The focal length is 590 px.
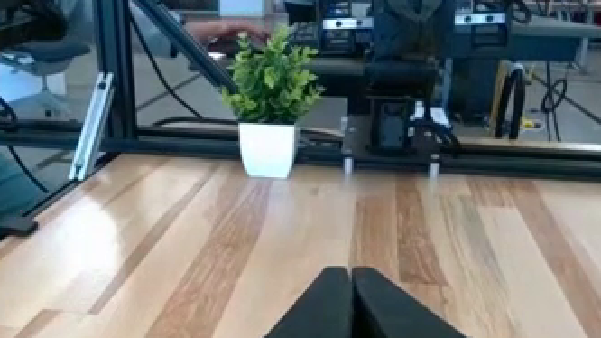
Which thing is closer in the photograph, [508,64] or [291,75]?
[291,75]

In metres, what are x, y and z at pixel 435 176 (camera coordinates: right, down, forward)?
(0.167, 0.009, 0.733)

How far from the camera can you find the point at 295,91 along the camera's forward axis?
66.8 cm

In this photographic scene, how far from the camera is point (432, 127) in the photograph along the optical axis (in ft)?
2.501

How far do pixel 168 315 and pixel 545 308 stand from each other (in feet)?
0.935

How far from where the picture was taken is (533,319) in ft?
1.427

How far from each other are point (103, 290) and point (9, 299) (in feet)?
0.223

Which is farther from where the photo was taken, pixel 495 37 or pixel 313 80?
pixel 313 80

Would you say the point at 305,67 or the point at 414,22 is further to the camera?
the point at 305,67

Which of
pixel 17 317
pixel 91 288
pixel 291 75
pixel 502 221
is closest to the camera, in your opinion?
pixel 17 317

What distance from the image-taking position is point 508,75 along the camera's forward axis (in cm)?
147.3

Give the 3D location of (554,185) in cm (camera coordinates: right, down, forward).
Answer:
(30.8, 2.0, 71.6)

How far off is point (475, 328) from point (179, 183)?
39.1 centimetres

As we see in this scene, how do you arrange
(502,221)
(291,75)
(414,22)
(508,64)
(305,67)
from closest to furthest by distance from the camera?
1. (414,22)
2. (502,221)
3. (291,75)
4. (305,67)
5. (508,64)

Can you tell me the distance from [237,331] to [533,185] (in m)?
0.456

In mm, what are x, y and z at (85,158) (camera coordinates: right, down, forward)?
(-257, -13, 706)

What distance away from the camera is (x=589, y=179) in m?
0.733

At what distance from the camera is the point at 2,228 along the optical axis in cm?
54.5

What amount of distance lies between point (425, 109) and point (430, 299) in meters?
0.340

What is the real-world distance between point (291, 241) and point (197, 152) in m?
0.281

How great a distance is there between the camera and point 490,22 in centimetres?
56.9

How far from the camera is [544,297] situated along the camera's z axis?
46.4 cm

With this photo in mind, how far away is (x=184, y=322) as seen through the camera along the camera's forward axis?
419mm
